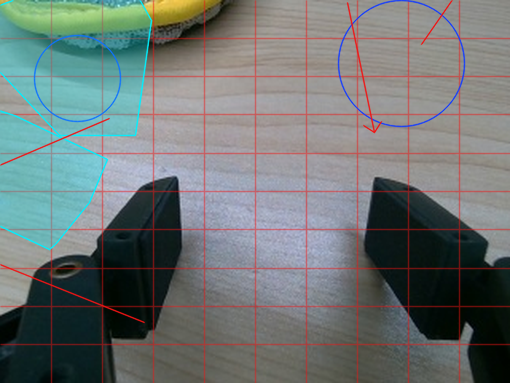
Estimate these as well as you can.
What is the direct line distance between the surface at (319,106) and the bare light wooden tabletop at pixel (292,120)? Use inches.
0.5 in
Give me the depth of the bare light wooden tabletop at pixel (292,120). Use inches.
5.2 in
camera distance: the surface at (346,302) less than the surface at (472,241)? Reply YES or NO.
NO
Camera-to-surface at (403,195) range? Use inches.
3.3 in
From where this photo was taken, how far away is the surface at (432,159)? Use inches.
4.9 in
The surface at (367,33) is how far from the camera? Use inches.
6.2 in
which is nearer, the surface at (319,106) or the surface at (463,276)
The surface at (463,276)
